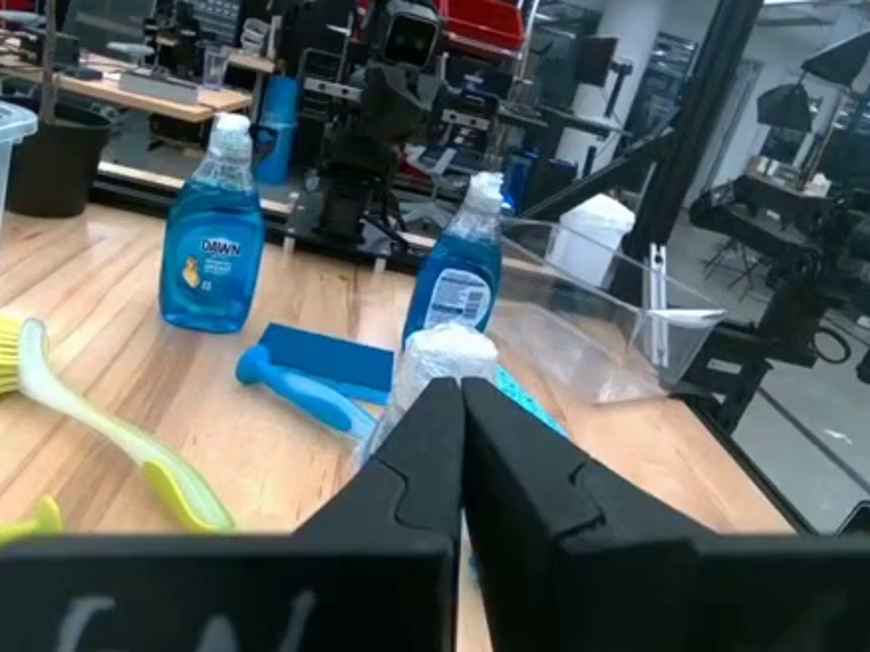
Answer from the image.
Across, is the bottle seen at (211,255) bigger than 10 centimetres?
nope
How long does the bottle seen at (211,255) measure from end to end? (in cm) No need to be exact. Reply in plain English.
I'd say 17 centimetres.
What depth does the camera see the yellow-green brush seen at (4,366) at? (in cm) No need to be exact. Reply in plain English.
I'd say 36 centimetres.
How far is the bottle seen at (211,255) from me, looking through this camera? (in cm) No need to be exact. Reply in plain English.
Its depth is about 49 centimetres.
